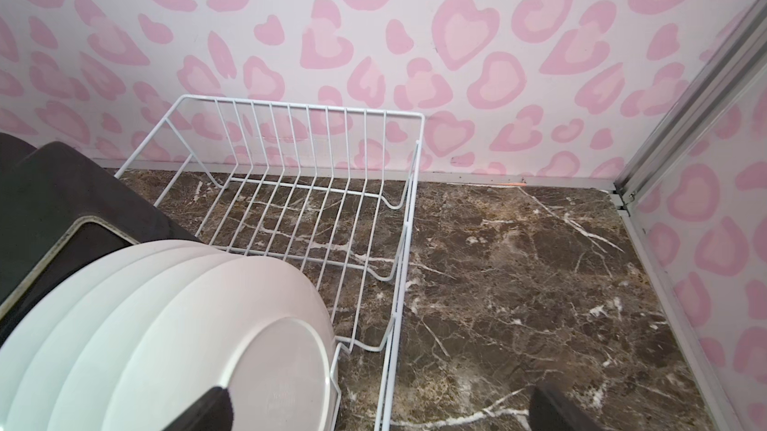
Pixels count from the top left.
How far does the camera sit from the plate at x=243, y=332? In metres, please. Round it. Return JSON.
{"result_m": 0.20}
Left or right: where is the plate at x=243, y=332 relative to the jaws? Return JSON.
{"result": "left"}
